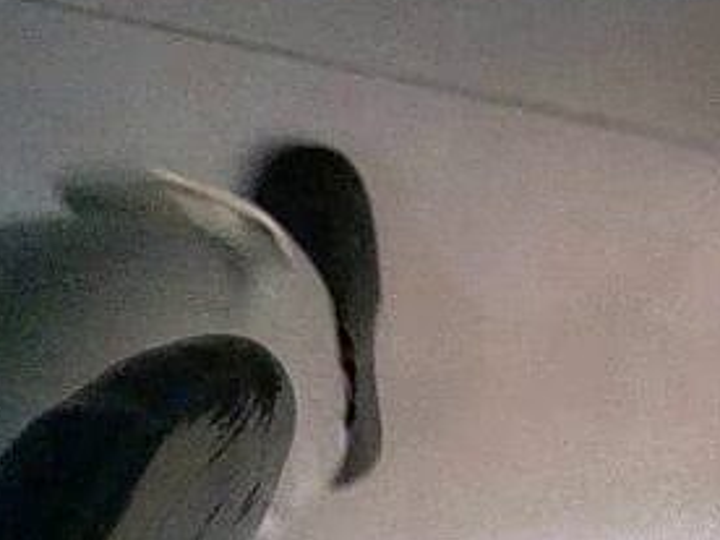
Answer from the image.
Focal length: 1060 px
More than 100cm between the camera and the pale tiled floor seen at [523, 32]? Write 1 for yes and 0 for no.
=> 0
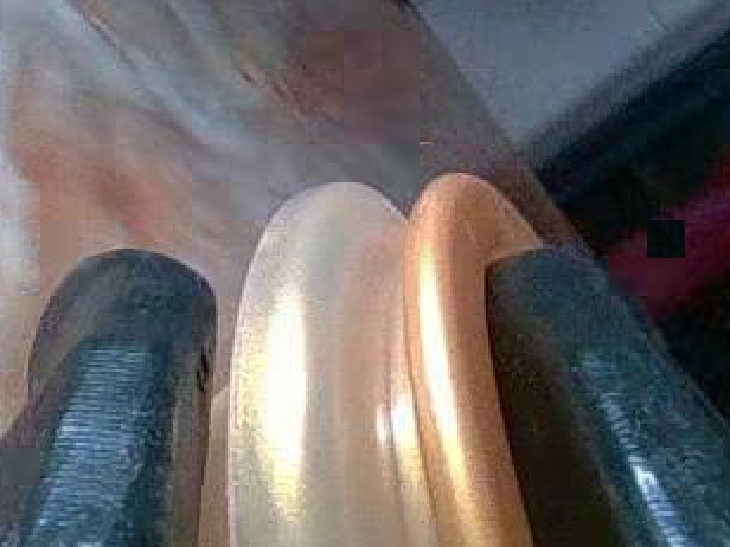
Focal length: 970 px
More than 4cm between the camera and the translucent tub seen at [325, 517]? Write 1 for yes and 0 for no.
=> 1
